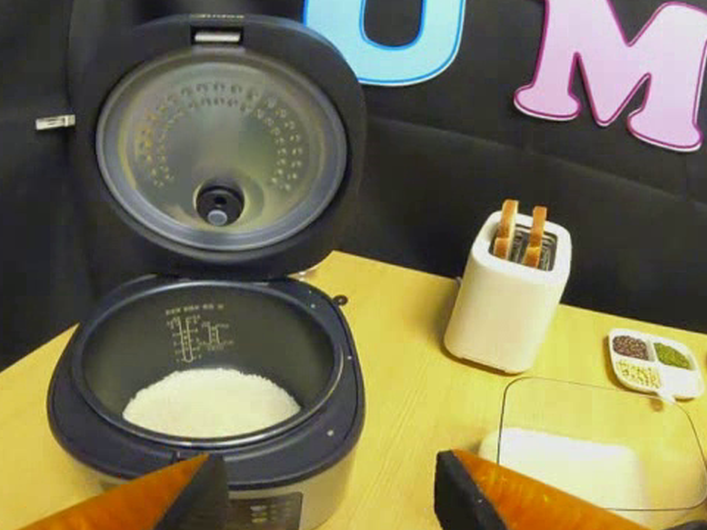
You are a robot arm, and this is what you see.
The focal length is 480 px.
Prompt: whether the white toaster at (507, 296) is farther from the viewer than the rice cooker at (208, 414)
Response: yep

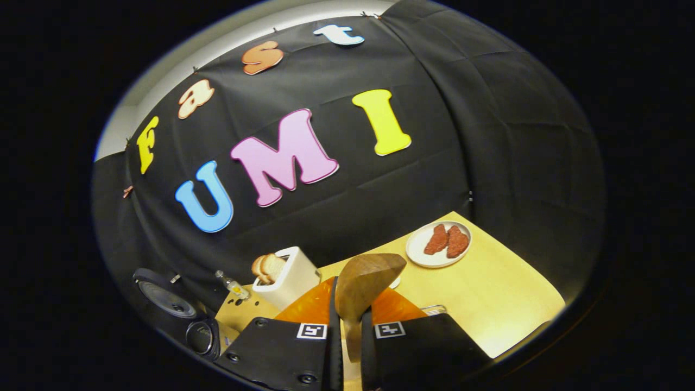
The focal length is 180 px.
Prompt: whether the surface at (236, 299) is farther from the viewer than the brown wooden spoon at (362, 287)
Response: yep

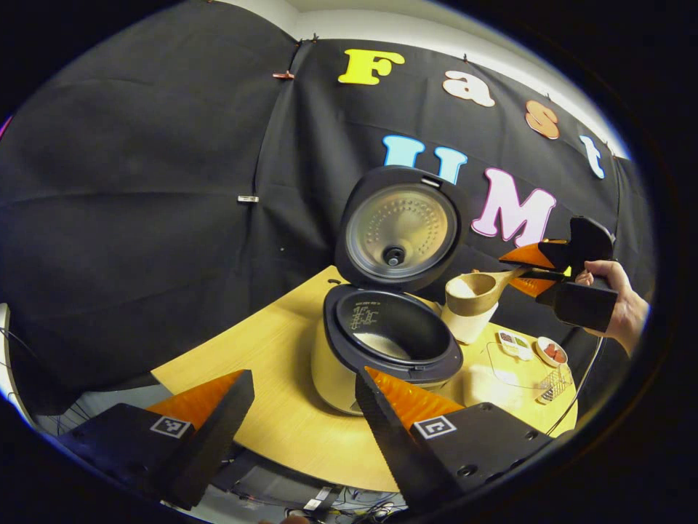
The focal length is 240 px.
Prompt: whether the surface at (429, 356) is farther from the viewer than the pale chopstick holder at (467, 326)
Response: nope

